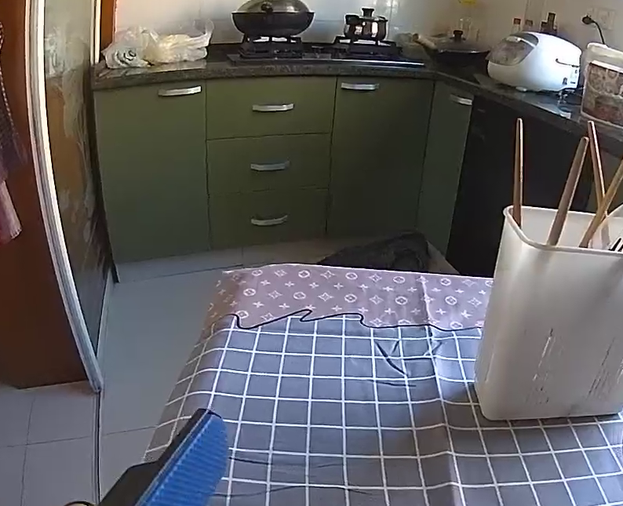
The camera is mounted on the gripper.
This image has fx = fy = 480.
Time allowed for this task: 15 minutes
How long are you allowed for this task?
15 minutes
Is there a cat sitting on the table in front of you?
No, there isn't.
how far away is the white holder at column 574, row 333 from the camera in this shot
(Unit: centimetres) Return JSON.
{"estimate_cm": 28.9}
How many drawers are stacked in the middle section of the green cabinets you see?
Three drawers
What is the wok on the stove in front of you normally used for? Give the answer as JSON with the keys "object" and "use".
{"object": "wok", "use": "cooking food, such as stir-frying"}
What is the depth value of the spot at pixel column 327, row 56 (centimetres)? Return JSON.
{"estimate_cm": 175.8}
